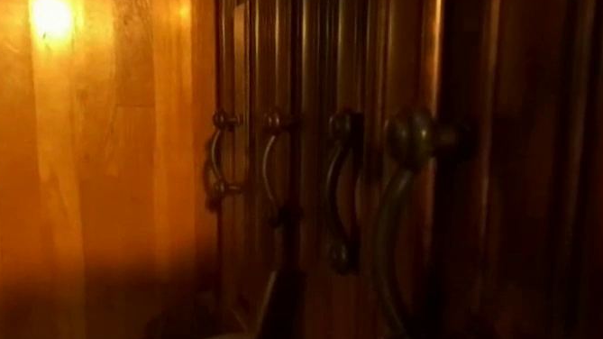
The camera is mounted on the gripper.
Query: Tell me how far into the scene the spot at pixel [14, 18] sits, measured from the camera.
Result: That's 902 mm.
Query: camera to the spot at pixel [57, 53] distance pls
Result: Maybe 919 mm.
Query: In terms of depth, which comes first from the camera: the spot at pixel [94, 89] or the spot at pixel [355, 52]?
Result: The spot at pixel [355, 52] sits closer.
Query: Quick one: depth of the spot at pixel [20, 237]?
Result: I'd estimate 925 mm.
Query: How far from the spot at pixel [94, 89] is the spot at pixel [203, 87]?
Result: Somewhere around 146 mm.
